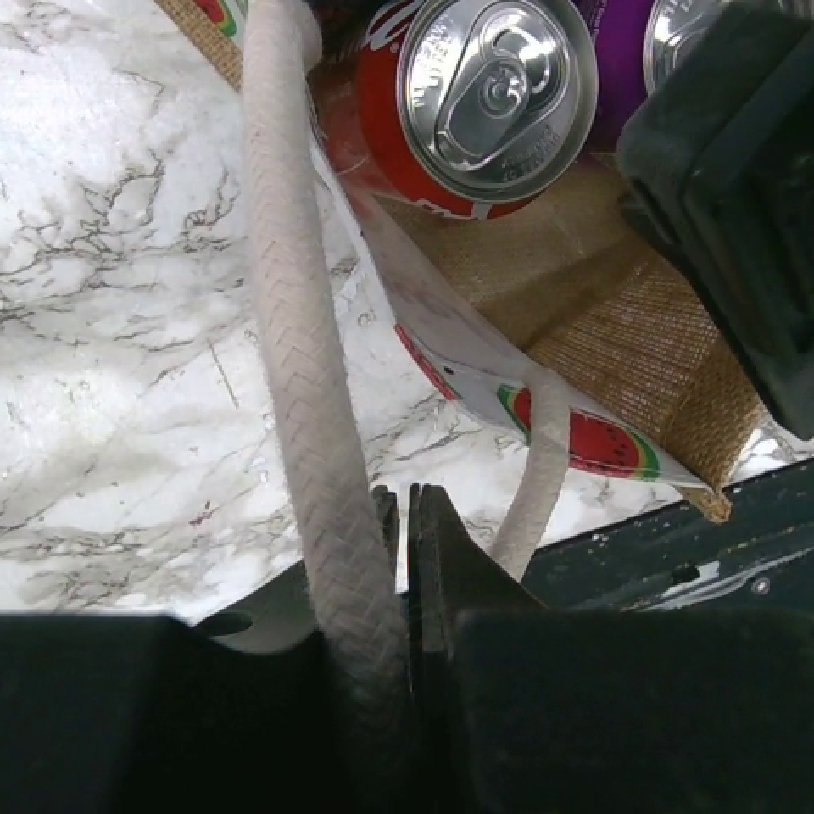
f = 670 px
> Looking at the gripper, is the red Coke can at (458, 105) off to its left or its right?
right
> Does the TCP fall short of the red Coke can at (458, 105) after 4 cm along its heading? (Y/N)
Y
